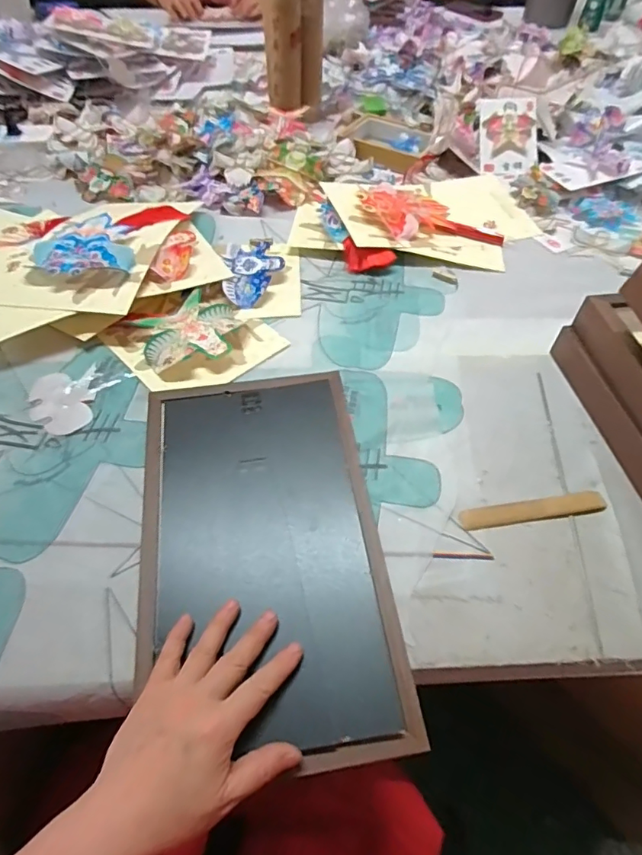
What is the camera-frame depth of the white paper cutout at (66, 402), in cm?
56.5
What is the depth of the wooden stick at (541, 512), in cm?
49.1
